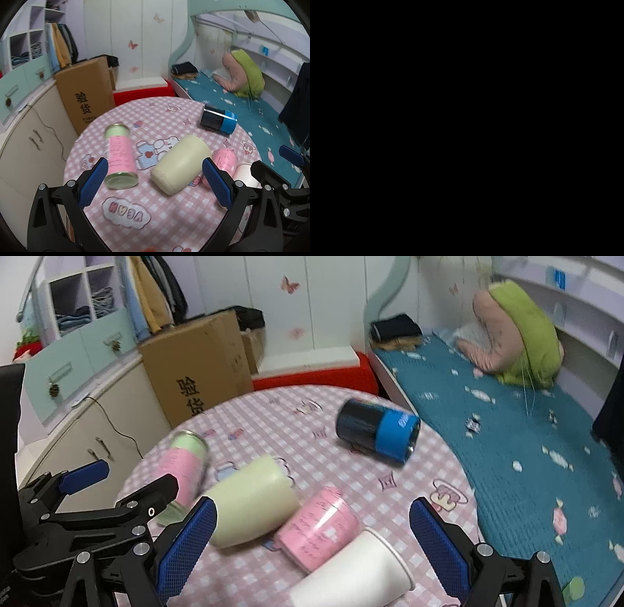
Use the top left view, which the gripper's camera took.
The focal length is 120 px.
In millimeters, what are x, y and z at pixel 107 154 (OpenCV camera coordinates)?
(-87, 55, 202)

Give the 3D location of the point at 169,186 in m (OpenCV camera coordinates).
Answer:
(0.022, 0.100, 0.172)

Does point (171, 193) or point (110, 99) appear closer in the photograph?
point (171, 193)

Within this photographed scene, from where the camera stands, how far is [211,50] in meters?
1.464

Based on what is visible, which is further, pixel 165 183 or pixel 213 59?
pixel 213 59

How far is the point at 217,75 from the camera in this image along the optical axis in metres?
1.368

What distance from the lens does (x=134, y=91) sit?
1.310 m

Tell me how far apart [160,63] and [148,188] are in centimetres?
163.8

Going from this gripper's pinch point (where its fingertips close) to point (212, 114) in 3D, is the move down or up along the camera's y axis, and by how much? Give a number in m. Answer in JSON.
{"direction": "up", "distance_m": 0.064}

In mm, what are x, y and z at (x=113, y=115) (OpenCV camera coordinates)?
(-147, -31, 402)

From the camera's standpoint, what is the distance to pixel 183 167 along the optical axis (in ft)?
0.607

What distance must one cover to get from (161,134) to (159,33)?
151.3 cm

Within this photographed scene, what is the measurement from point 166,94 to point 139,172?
128.5cm

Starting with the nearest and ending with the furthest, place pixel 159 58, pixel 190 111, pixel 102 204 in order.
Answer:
pixel 102 204 < pixel 190 111 < pixel 159 58

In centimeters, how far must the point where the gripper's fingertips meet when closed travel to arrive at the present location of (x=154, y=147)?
17.0

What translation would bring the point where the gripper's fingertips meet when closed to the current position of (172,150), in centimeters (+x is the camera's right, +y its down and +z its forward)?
(3.2, 1.2, 8.0)

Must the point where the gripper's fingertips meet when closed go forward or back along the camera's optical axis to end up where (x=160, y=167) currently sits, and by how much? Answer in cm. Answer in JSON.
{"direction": "forward", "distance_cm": 5.7}

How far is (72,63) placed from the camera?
40.38 inches

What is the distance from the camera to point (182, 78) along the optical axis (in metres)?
1.412

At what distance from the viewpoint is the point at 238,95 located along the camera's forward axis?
3.755 feet

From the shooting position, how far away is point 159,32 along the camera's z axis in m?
1.213

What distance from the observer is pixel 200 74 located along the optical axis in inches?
64.22

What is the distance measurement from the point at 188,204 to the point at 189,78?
4.901 ft

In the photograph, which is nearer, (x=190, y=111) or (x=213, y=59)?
(x=190, y=111)

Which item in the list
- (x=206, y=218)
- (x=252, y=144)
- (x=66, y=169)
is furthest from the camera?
(x=252, y=144)

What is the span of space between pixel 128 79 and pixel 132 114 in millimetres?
1344

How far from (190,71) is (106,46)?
1145 mm
